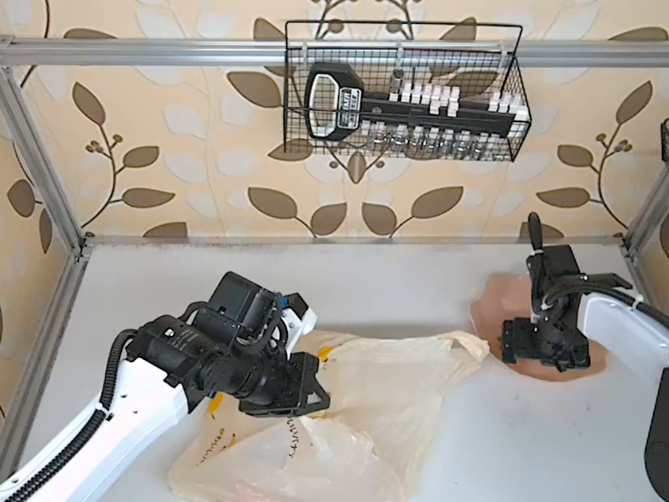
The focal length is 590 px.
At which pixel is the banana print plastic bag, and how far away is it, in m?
(349, 459), 0.719 m
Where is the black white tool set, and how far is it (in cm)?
(387, 117), 85.4 cm
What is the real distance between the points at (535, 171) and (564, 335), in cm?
46.3
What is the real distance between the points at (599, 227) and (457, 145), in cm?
52.3
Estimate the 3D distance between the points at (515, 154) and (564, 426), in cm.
44.5
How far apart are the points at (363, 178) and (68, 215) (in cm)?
60.6
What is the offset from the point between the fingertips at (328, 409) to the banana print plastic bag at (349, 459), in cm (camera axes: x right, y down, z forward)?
2.6, 5.8, -2.1
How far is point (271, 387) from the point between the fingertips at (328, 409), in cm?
12.3
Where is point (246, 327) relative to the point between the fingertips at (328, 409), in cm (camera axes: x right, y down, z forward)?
-8.6, -10.9, -13.5
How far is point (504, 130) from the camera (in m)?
0.869
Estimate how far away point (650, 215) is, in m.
1.179
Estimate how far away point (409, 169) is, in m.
1.122
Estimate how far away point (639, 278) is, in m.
1.221
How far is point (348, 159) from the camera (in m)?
1.106
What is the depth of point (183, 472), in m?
0.833
